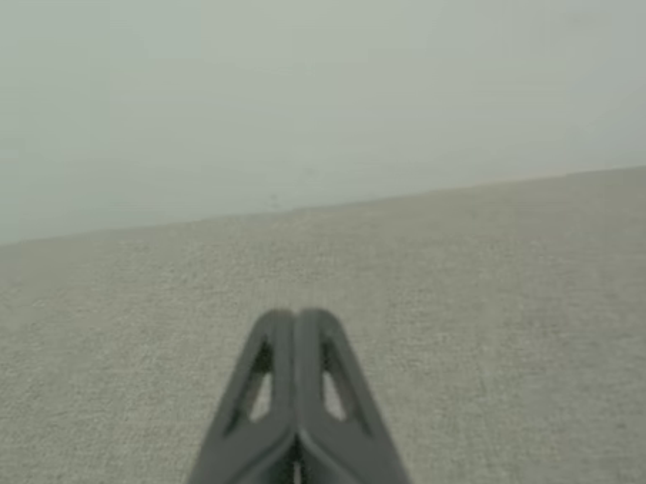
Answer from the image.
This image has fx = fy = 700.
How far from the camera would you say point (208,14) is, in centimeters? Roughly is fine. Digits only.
62

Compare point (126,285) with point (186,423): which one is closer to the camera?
point (186,423)

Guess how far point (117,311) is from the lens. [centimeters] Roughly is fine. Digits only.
39

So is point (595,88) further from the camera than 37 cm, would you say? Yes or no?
Yes.

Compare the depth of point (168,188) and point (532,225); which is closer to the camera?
point (532,225)

